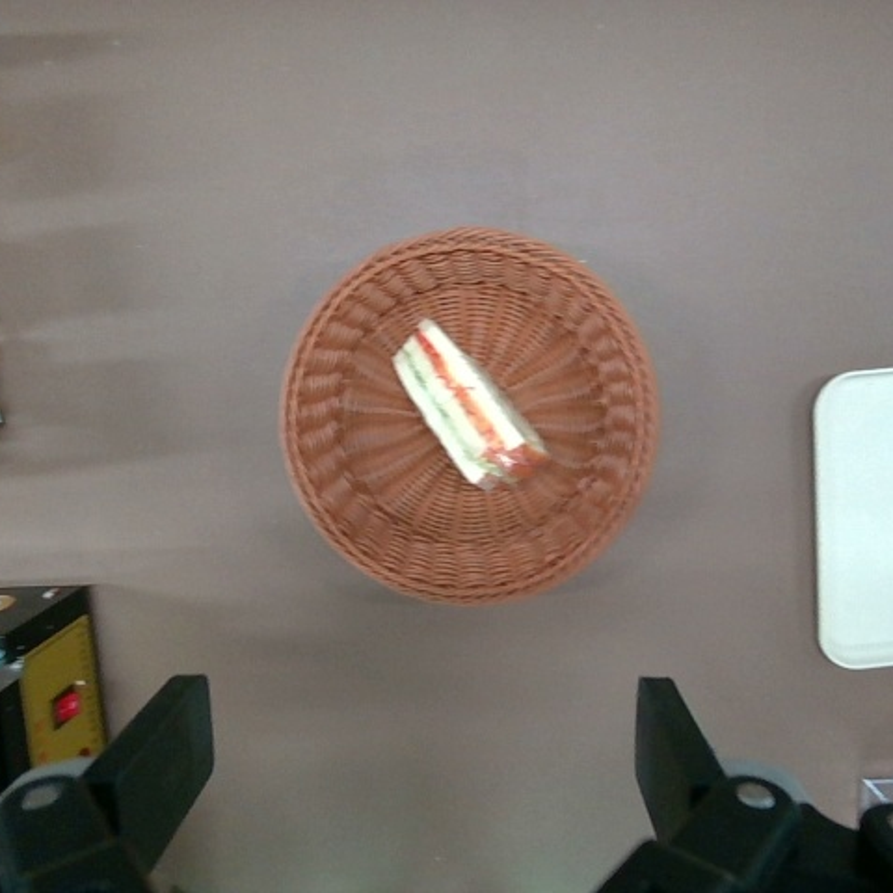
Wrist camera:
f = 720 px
From this photo, how wide is the basket at (350,503)? ~0.293 m
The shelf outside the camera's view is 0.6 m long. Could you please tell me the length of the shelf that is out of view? 0.6 m
Find the distance between the sandwich at (466,406) and the camera. ~0.512 m
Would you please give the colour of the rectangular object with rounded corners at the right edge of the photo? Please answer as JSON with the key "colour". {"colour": "white"}
The sandwich at (466,406) less wide than 0.14 m? True or false? true
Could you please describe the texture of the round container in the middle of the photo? Woven, like wicker
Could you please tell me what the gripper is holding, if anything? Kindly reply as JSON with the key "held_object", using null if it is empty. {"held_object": null}
